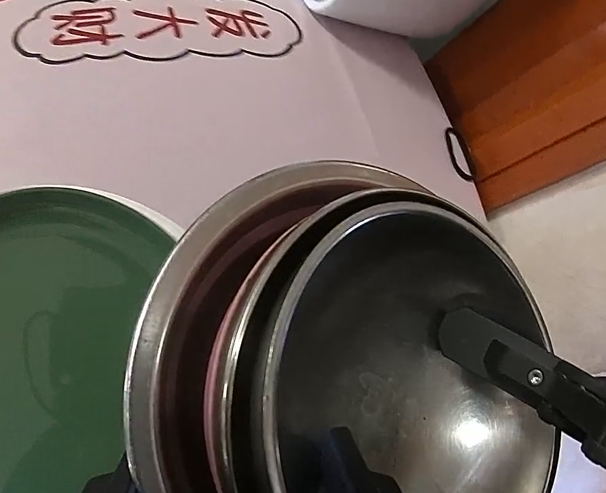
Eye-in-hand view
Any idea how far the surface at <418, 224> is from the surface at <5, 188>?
Roughly 212 millimetres.
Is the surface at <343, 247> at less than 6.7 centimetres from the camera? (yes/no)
no
